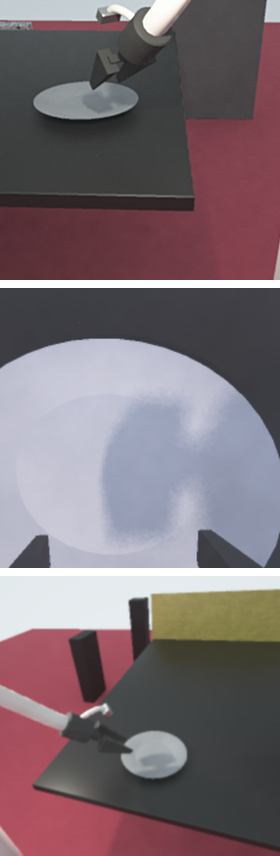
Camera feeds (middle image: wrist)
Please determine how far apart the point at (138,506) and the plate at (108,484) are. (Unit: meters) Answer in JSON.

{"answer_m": 0.027}

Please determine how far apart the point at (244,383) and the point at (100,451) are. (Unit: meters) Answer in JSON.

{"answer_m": 0.154}

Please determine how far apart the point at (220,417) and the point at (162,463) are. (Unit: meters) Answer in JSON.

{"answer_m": 0.063}

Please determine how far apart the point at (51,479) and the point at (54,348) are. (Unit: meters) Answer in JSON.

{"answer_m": 0.123}

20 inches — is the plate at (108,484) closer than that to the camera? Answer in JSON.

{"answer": true}

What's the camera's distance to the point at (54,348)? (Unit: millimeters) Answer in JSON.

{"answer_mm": 299}

